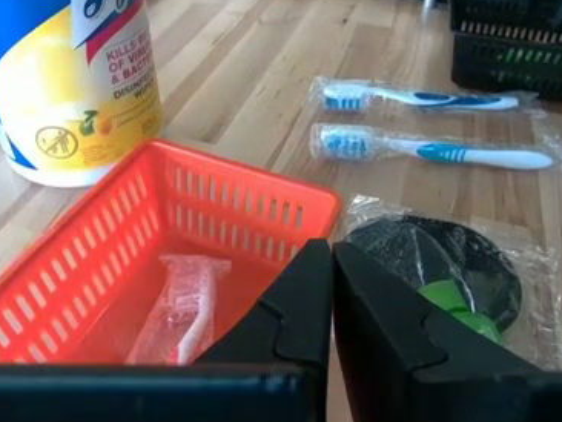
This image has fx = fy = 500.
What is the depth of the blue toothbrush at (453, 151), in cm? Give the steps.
True size ~ 16.7 cm
Edge pixels: (316, 140), (553, 159)
Apparent size = sqrt((553 - 316)**2 + (159 - 140)**2) = 238 px
Distance = focal length * true size / apparent size = 500 * 16.7 / 238 = 35.1 cm
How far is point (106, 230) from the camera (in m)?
0.245
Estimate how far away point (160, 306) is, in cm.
22.1
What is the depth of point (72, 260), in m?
0.228
